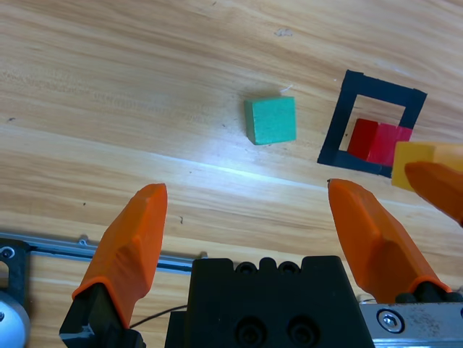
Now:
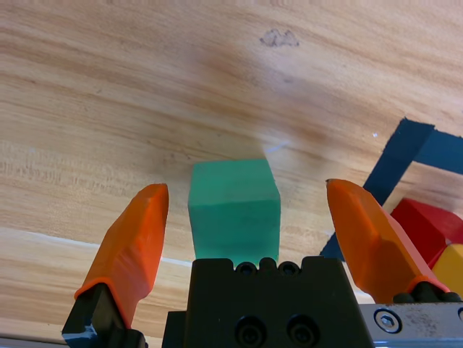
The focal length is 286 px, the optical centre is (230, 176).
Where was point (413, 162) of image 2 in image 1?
[358, 95]
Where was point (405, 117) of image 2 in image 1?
[348, 69]
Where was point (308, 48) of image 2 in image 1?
[296, 36]
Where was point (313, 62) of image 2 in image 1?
[299, 43]
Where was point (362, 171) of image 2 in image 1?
[332, 101]
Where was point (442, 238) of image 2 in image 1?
[377, 123]
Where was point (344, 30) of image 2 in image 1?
[311, 27]
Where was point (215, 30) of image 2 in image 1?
[254, 30]
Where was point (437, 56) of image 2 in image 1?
[356, 38]
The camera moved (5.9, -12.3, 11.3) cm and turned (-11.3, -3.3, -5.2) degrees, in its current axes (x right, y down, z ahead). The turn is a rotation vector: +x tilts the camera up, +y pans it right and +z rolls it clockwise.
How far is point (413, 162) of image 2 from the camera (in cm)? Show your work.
Same point in image 1: (358, 95)
Lens distortion: small
Corrected for the turn = (358, 95) rotated by (11.3, 3.3, 5.2) degrees = (400, 41)
Disparity in y = 41 - 162 = -121 px
Pixels from centre = 41 - 176 = -135 px
Depth = (focal length * move down - pixels from centre * move ahead) / disparity = (286 * (-12.3) - (-135) * 11.3) / (-121) = (-3517.8 - (-1525.5)) / (-121) = -1992.3 / (-121) = 16.5 cm
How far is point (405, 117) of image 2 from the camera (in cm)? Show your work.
Same point in image 1: (348, 69)
Lens distortion: small
Corrected for the turn = (348, 69) rotated by (11.3, 3.3, 5.2) degrees = (394, 8)
Disparity in y = 8 - 117 = -109 px
Pixels from centre = 8 - 176 = -168 px
Depth = (focal length * move down - pixels from centre * move ahead) / disparity = (286 * (-12.3) - (-168) * 11.3) / (-109) = (-3517.8 - (-1898.4)) / (-109) = -1619.4 / (-109) = 14.9 cm
